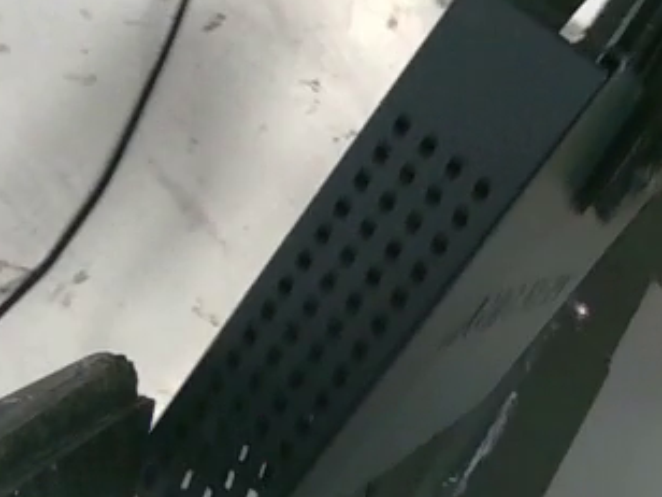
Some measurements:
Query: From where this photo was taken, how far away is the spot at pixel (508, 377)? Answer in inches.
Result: Along the camera's viewing axis, the spot at pixel (508, 377) is 19.6 in out.
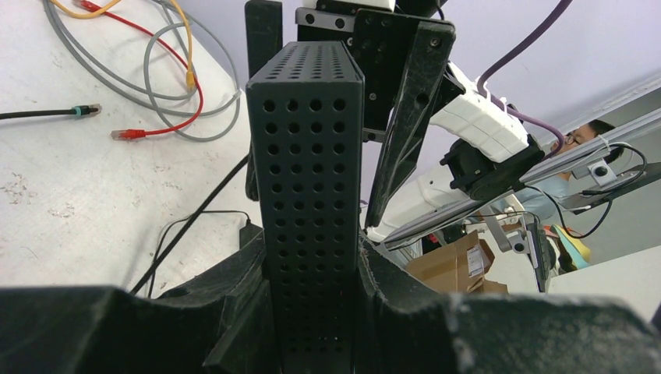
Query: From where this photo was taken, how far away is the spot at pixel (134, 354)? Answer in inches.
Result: Along the camera's viewing axis, the spot at pixel (134, 354) is 1.2 in out.
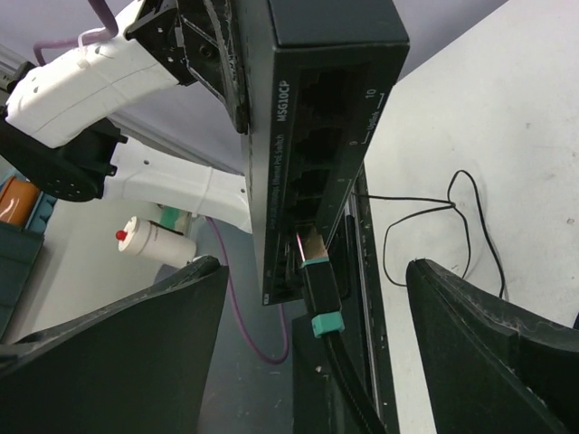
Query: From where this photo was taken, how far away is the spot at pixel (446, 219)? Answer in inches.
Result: Along the camera's viewing axis, the spot at pixel (446, 219) is 19.2 in out.
